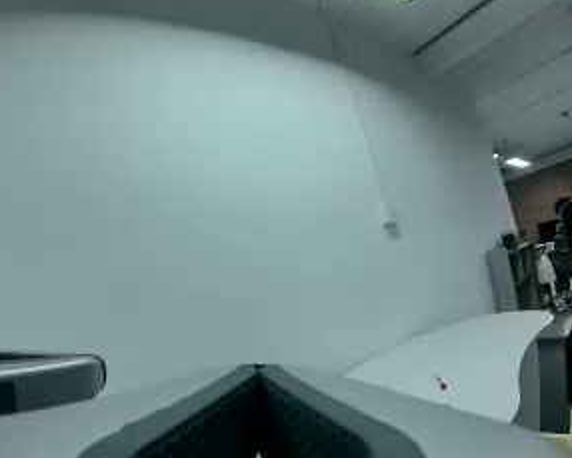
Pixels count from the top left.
Question: Which has the larger distance to the camera, point <471, 19> or point <419, 391>?
Answer: point <471, 19>

Question: Let me check the distance from point <329, 41> to point <411, 23>. Use feet. Digits only.
Answer: 2.4

Question: For the log: distance between point <419, 391> and point <39, 131>? Use feet. Digits only.
Answer: 4.3

